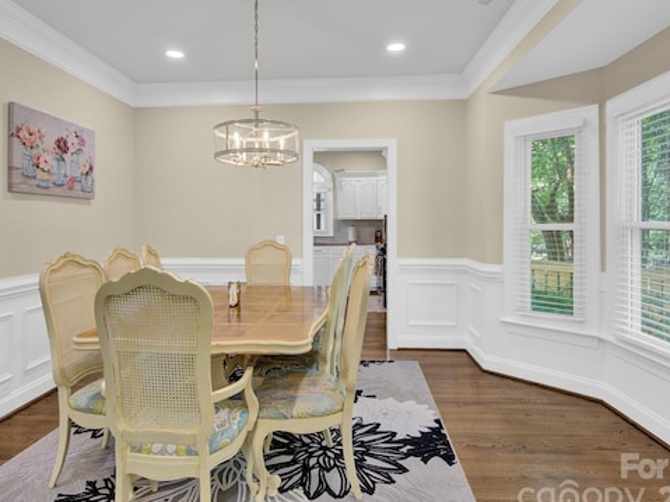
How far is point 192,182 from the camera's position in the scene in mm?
4497

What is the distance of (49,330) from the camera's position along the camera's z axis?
1.96 meters

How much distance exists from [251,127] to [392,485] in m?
2.19

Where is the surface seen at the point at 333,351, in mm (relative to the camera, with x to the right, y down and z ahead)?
(-11, 557, 2428)

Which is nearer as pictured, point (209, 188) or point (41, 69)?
point (41, 69)

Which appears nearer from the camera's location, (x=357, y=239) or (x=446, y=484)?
(x=446, y=484)

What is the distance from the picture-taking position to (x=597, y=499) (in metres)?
2.09

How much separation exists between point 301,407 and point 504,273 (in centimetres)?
241

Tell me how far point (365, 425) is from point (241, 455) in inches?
31.3

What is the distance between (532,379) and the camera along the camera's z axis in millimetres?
3529

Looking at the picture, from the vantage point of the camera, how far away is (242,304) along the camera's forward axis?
2.69m

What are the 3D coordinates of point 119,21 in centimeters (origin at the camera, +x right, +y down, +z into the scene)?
(-155, -165, 300)

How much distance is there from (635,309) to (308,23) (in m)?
2.95

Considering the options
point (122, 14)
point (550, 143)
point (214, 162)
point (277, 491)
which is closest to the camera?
point (277, 491)

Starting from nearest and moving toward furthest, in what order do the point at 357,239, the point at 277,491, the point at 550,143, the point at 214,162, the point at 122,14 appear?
the point at 277,491 → the point at 122,14 → the point at 550,143 → the point at 214,162 → the point at 357,239

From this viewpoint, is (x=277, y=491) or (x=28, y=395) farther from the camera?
(x=28, y=395)

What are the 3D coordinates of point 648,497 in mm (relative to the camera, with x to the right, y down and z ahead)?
(1460, 1147, 2125)

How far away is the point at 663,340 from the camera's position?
267 cm

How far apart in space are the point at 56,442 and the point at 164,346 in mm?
1658

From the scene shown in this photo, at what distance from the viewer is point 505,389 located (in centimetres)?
341

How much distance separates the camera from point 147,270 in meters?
1.39

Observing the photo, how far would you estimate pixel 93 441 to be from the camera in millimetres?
2521

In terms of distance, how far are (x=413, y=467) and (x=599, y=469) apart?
0.96 meters
